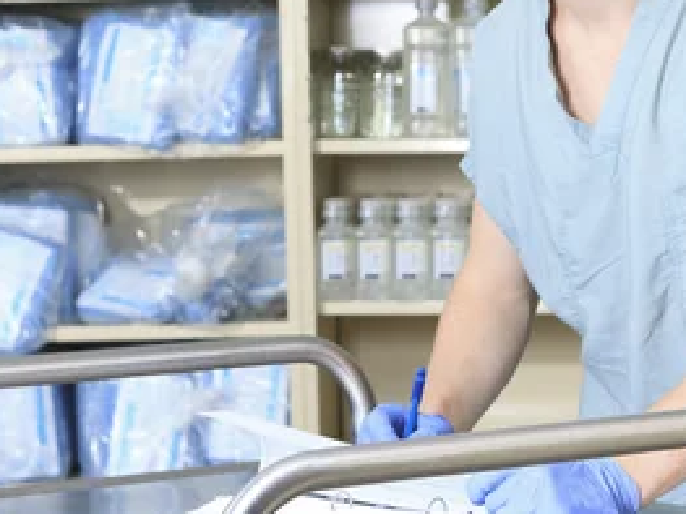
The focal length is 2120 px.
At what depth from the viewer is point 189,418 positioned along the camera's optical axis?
396 centimetres

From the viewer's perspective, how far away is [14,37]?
3939 millimetres

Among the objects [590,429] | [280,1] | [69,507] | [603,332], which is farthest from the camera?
[280,1]

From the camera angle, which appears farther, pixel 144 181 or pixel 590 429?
pixel 144 181

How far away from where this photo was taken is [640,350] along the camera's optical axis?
2045mm

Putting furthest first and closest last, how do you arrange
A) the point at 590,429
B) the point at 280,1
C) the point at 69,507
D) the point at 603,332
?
the point at 280,1, the point at 603,332, the point at 69,507, the point at 590,429

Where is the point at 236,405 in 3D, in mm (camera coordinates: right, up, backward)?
(-199, -277, -4001)

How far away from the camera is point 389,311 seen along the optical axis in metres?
3.82

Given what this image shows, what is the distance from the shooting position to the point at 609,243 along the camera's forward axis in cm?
204

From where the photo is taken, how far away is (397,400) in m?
4.19

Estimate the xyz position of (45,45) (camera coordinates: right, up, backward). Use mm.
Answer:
(-545, 388, -3936)

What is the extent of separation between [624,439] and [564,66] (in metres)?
0.82

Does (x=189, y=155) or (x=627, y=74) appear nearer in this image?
(x=627, y=74)

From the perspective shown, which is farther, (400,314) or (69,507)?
(400,314)

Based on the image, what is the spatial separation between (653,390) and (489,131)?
0.32 m

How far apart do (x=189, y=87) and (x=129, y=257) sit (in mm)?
375

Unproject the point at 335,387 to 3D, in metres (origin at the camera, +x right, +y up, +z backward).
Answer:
(-0.01, -0.25, -4.04)

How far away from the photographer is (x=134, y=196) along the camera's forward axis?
4203mm

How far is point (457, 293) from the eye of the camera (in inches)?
86.9

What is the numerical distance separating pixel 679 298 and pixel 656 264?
0.04 m

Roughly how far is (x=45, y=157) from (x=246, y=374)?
542mm

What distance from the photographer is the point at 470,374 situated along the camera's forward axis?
214 cm

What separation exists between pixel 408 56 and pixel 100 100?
0.57 meters
